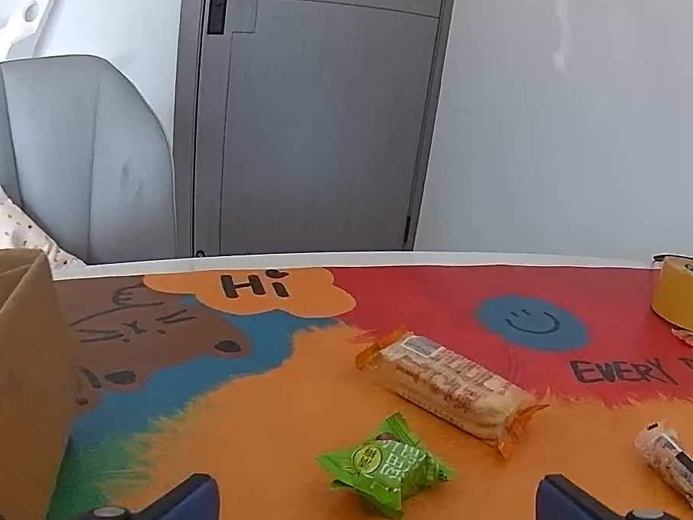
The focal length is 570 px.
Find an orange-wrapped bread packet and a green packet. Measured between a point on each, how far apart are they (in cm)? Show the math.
Orange-wrapped bread packet: at (426, 374), depth ~ 31.6 cm
Green packet: at (387, 468), depth ~ 24.2 cm
Gap across the image ~ 4.3 cm
Depth gap = 31.6 - 24.2 = 7.4 cm
Straight-line distance = sqrt(gap across the image**2 + depth gap**2) = sqrt(4.3**2 + 7.4**2) = 8.6 cm
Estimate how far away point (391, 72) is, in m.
1.750
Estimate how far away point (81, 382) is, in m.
0.302
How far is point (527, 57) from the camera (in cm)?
132.0
